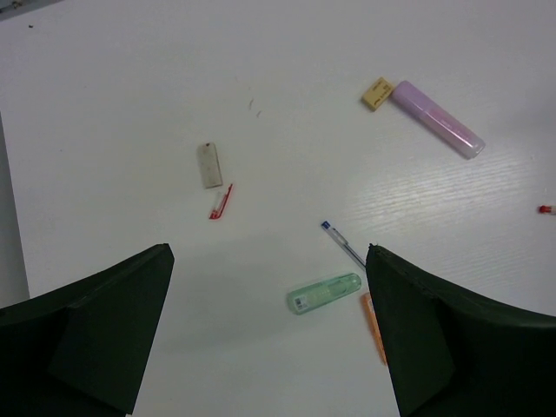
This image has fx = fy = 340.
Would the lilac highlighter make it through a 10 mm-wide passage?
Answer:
Nope.
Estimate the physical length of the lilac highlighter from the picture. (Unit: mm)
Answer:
120 mm.
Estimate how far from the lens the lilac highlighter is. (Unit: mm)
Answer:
392 mm.
